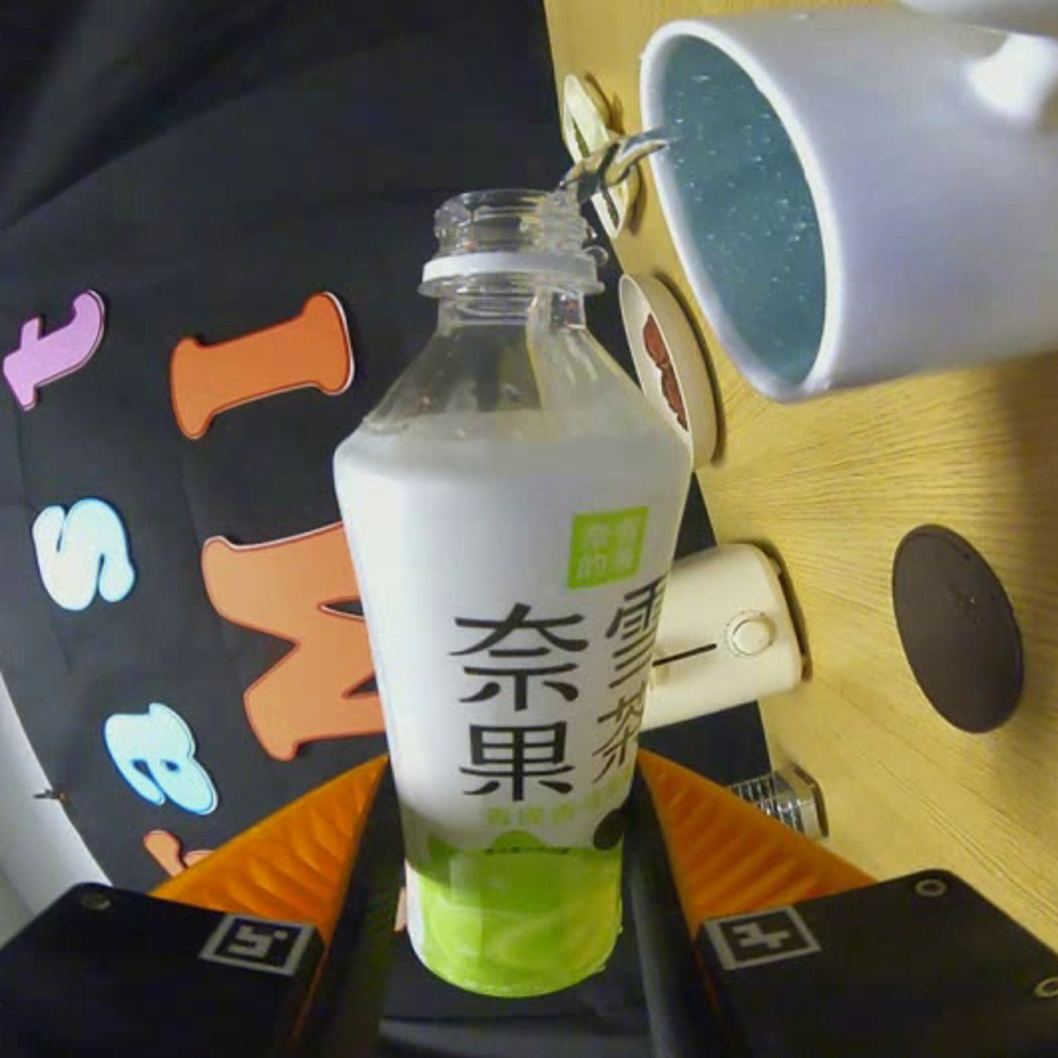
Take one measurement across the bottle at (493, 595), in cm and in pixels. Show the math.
Physical size ≈ 4.7 cm
Endpoints: (365, 616), (668, 567)
Size in pixels = √((668 − 365)² + (616 − 567)²) = 307 px
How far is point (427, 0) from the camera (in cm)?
78.6
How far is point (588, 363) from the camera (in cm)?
9.6
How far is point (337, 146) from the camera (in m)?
0.850
